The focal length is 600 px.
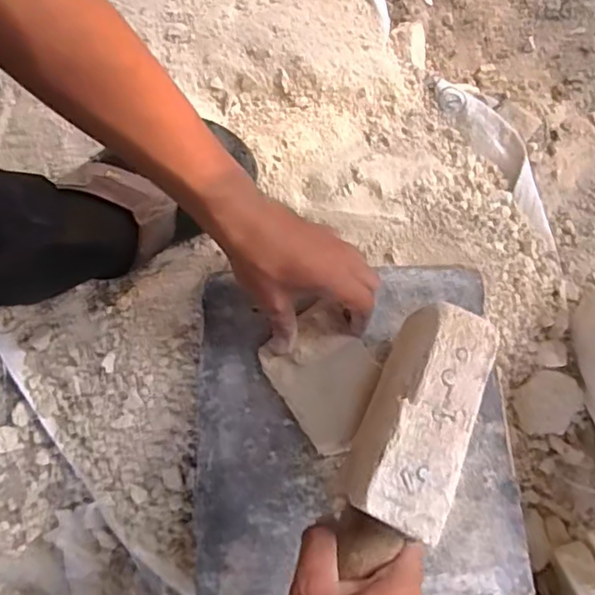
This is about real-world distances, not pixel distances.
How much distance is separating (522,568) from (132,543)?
1.017 feet

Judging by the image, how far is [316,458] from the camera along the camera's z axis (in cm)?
51.7

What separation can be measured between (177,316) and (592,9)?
0.56 metres

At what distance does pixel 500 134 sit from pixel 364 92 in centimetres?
14.0

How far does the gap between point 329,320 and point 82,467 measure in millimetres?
259

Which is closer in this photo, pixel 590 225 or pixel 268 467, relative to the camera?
pixel 268 467

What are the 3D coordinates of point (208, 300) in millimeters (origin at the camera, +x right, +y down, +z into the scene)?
(-77, -3, 530)

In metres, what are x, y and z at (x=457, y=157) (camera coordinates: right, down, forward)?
(0.156, -0.139, 0.572)

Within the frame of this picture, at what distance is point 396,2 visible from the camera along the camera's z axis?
630 mm

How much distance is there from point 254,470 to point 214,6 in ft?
1.49

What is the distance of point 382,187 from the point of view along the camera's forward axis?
54.4 centimetres

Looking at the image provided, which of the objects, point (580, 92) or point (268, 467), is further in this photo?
point (580, 92)

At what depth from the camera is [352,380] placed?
50.2 centimetres

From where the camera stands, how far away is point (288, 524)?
51.1 cm

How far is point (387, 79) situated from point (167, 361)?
0.34 m

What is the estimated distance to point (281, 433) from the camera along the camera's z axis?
1.700ft

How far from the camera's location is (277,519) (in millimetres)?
511

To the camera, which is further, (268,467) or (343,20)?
(343,20)

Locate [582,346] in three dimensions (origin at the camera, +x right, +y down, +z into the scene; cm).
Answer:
(24.8, 3.5, 55.2)

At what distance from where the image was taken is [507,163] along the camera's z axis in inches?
22.62

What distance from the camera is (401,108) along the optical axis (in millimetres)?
578
